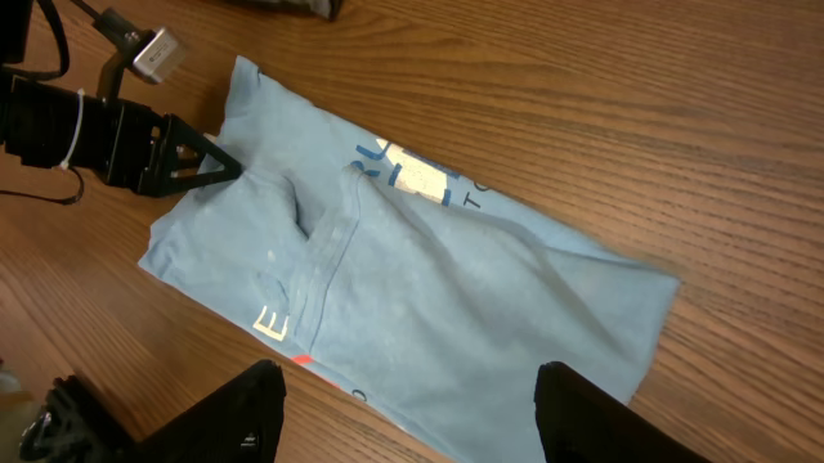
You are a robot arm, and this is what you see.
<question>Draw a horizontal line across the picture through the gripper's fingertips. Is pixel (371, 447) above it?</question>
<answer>no</answer>
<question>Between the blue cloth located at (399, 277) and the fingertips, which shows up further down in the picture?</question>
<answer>the fingertips</answer>
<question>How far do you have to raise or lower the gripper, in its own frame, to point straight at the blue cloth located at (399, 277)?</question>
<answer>0.097 metres down</answer>
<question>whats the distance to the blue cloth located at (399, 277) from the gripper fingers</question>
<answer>0.230 metres</answer>
